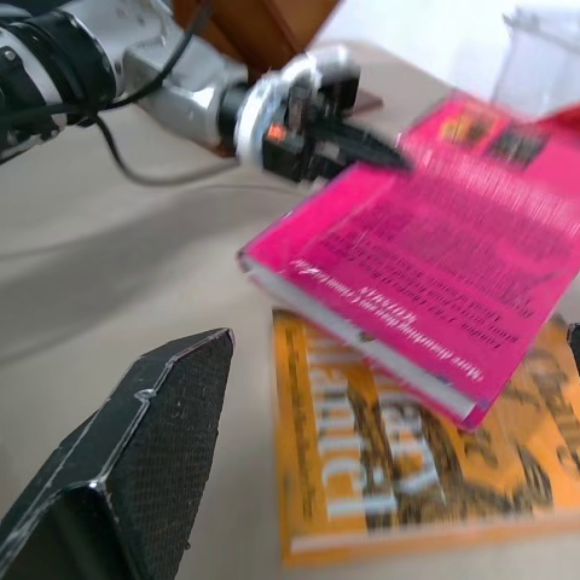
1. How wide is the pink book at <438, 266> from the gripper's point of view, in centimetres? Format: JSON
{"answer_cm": 15.0}
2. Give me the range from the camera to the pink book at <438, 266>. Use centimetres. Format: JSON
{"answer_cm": 27.4}
